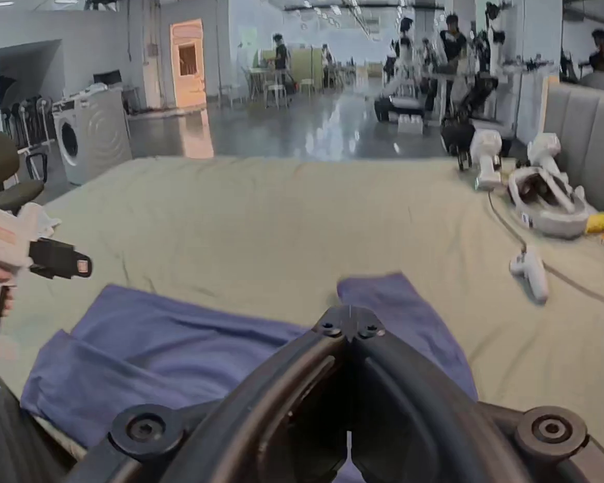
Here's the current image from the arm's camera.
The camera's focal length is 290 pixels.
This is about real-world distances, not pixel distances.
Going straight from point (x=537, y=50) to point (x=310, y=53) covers 553 cm.
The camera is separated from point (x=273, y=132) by 376 cm.
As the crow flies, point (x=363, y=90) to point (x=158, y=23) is 582 cm.
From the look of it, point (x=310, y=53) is 606 cm from the camera.
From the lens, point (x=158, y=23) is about 576 cm away.
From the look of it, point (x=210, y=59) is 613 cm from the camera.
